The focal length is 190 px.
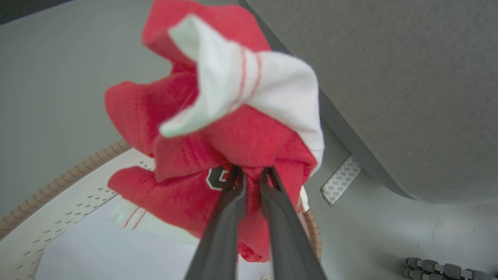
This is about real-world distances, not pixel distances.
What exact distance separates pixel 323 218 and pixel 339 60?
27.7cm

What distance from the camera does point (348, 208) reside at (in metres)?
0.384

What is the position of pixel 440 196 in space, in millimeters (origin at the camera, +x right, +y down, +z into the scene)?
(275, 69, 262)

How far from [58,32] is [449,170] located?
25.23 inches

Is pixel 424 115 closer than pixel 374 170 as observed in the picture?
Yes

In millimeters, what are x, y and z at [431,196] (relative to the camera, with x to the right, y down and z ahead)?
(272, 73, 273)

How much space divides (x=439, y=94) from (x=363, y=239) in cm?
30.4

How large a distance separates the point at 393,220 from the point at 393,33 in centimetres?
38.8

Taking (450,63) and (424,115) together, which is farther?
(424,115)

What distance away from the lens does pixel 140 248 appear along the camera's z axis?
0.231 m

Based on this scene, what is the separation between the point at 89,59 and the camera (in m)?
0.319

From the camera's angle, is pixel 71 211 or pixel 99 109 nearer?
pixel 71 211

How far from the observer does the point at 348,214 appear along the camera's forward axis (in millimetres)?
381

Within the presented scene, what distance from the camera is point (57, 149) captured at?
27.4 cm

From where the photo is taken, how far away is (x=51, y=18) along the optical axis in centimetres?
31.6

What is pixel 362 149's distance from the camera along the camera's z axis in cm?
32.5

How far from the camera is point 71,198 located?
176mm
